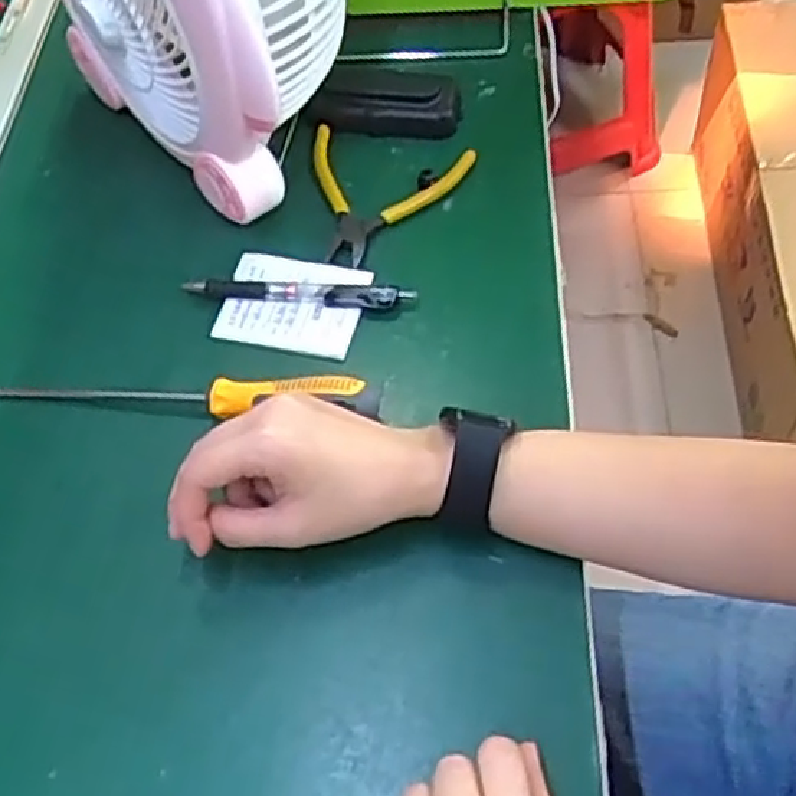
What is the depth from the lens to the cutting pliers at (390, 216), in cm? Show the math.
Edges: (312, 161), (477, 161)
Real size parallel to the image plane ≈ 11.0 cm
Size in the image = 477 − 312 = 165 px
Focal length ≈ 940 px
Distance from the camera = focal length × real size / size in the image = 940 × 11.0 / 165 = 62.7 cm
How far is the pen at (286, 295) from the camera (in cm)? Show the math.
Edges: (184, 291), (417, 301)
Real size parallel to the image plane ≈ 14.5 cm
Size in the image = √((417 − 184)² + (301 − 291)²) = 233 px
Distance from the camera = focal length × real size / size in the image = 940 × 14.5 / 233 = 58.5 cm
